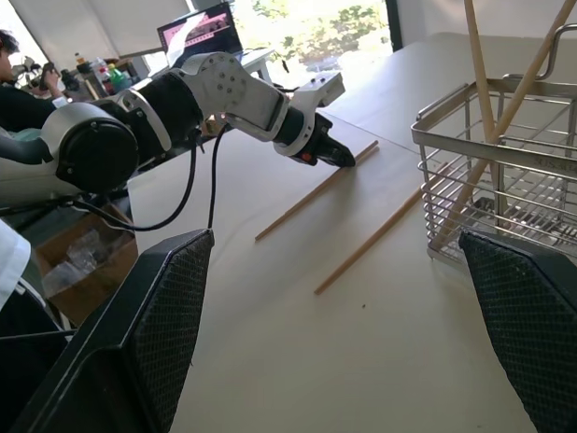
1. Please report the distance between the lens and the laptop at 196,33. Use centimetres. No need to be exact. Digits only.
138
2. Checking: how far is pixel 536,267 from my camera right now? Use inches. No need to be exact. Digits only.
3
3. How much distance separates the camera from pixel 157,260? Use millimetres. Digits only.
74
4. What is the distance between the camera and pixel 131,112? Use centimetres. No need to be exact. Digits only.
32
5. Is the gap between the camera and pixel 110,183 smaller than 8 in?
no
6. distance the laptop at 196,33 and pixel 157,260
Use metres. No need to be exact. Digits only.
1.53
